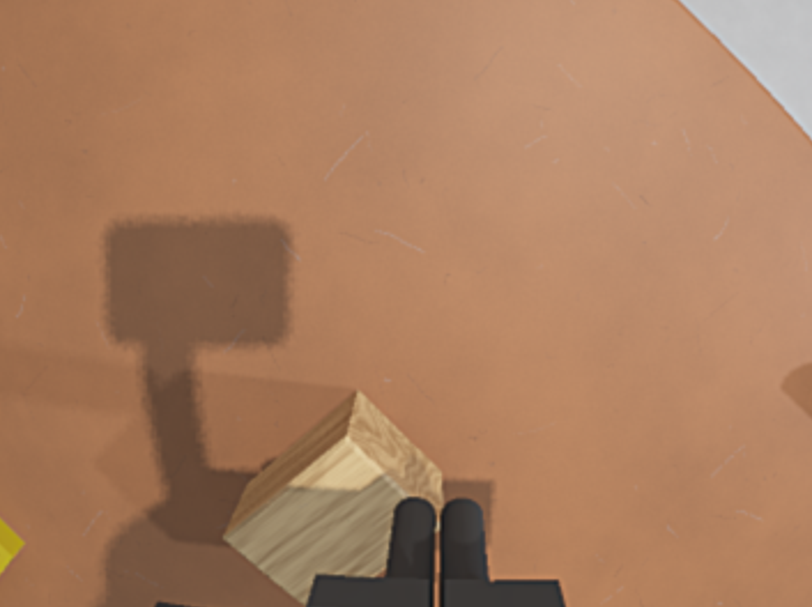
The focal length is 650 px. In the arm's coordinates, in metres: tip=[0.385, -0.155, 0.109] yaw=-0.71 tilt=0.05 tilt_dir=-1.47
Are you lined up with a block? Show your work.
Block: pixel (332, 500)
Where the gripper would land: (434, 422)
Gap right in the image ≈ -0.028 m
Gap up in the image ≈ -0.008 m
Image right, in the arm's axes = (cos(yaw), sin(yaw)) = (cos(-0.71), sin(-0.71)) = (0.758, -0.652)
Image up, in the arm's axes = (-sin(yaw), cos(yaw)) = (0.652, 0.758)
Move = gap right * image right + gap up * image up = -0.028 * (0.758, -0.652) + (-0.008) * (0.652, 0.758) = (-0.026, 0.012) m
New position = tip + move = (0.385, -0.155) + (-0.026, 0.012) = (0.359, -0.143) m
Length of the move = sqrt((-0.026)^2 + 0.012^2) = 0.029 m
Lined up (within 0.02 m)? 0.029 >= 0.02, so no
